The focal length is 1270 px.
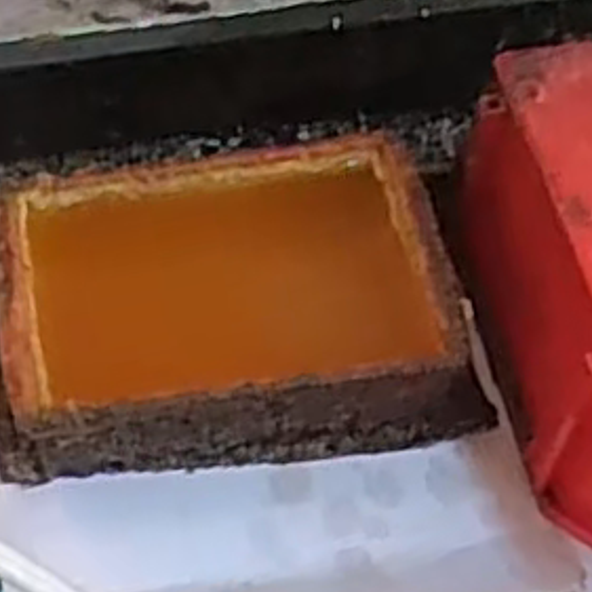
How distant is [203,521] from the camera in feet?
1.908

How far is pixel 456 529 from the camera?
58.1cm

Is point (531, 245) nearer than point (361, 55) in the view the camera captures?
Yes

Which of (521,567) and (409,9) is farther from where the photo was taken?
(409,9)

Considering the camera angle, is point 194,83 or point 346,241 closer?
point 346,241

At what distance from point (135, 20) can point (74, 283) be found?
0.138m

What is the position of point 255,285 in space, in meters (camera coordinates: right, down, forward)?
(-0.019, -0.005, 0.609)

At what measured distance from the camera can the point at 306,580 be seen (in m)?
0.562

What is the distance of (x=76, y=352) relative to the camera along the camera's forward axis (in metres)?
0.609

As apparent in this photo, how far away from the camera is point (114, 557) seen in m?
0.568

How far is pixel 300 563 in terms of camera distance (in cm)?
56.7

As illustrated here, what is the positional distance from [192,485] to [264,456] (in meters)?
0.036

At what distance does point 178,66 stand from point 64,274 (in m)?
0.132

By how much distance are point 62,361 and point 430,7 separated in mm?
256

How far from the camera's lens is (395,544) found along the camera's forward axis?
573 mm

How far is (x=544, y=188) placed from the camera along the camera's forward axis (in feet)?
1.824

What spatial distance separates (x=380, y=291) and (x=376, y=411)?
57 mm

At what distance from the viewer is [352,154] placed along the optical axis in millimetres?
615

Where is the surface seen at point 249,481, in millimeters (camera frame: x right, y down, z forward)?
(-22, 86, 591)

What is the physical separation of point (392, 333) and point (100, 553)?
0.168 metres

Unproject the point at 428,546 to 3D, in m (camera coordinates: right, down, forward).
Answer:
(0.058, 0.111, 0.574)
